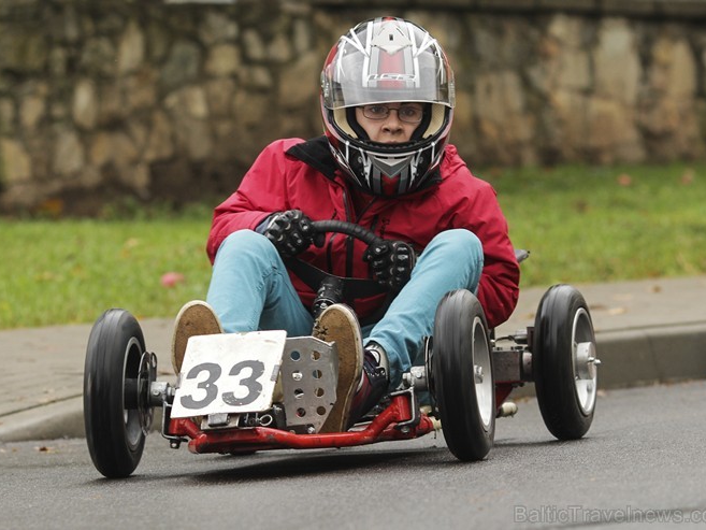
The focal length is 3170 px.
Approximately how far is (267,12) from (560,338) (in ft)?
55.1

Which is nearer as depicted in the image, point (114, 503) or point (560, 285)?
point (114, 503)

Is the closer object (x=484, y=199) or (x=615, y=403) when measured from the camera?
(x=484, y=199)

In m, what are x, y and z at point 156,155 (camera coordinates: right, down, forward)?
(-1.64, -0.91, 26.39)

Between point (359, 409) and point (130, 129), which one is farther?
point (130, 129)

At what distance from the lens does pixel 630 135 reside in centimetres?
3071

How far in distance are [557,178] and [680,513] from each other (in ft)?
69.3

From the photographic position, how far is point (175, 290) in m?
19.2

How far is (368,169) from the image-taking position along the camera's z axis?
35.6ft

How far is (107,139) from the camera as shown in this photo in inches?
1020

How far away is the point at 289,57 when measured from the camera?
27.4 meters

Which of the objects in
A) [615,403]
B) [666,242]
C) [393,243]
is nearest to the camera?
[393,243]

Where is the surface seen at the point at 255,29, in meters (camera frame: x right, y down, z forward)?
(-0.83, -2.01, 27.08)

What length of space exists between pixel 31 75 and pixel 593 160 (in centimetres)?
724

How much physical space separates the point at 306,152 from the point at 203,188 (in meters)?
15.7

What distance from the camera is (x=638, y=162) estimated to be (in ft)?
101

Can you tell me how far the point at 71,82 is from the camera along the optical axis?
25.5m

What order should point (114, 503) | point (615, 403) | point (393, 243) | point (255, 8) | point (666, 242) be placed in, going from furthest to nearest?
point (255, 8) → point (666, 242) → point (615, 403) → point (393, 243) → point (114, 503)

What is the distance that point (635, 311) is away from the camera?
698 inches

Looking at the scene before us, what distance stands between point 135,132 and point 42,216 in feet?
4.59

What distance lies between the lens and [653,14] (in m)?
30.8

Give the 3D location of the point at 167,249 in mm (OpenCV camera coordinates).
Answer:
(-1273, -103, 21736)

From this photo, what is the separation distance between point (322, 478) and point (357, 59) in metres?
2.03
